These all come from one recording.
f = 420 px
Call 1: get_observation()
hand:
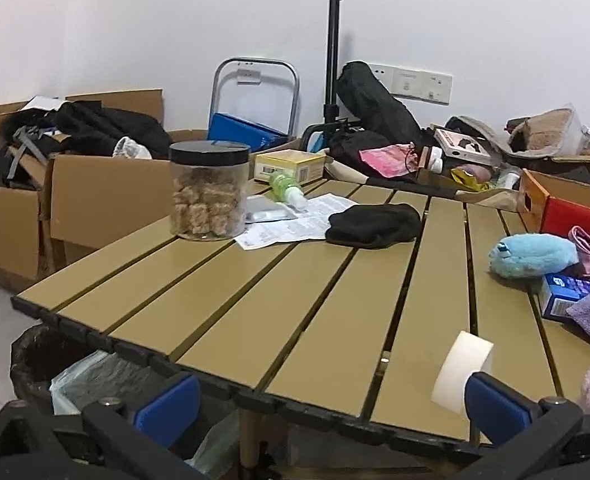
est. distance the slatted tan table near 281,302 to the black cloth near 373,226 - 6.6 inches
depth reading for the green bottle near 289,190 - 21.4 inches
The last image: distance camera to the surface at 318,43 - 47.2 inches
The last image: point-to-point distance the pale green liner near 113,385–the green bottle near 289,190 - 13.5 inches
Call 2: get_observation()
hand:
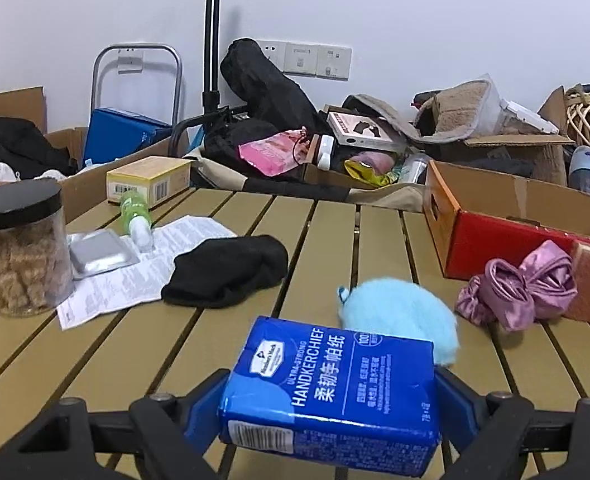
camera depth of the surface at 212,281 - 13.1 inches
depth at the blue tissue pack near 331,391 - 5.0 inches
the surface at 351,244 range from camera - 18.1 inches
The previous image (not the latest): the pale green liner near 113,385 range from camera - 18.8 inches
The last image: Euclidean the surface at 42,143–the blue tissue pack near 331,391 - 43.5 inches
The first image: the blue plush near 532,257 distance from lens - 12.9 inches
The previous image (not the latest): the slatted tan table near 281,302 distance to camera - 12.3 inches
